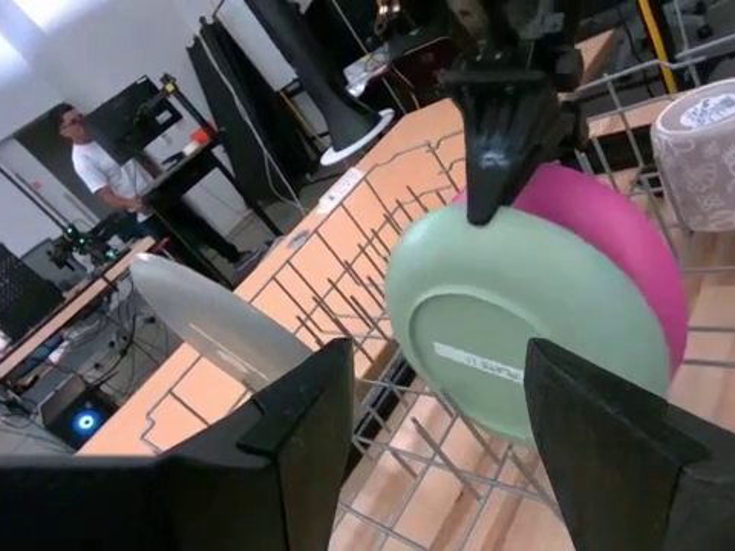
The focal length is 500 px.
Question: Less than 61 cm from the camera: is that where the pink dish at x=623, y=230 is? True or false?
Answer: true

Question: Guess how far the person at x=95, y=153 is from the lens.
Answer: around 303.3 cm

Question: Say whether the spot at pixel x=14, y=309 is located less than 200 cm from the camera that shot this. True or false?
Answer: false

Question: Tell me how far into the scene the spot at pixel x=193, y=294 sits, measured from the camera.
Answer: around 38.8 cm

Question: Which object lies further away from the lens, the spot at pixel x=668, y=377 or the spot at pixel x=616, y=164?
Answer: the spot at pixel x=616, y=164

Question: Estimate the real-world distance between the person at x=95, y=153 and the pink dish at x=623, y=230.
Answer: around 336.7 cm

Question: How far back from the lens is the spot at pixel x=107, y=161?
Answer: around 305.0 cm

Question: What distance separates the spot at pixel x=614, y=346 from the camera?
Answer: around 24.8 cm

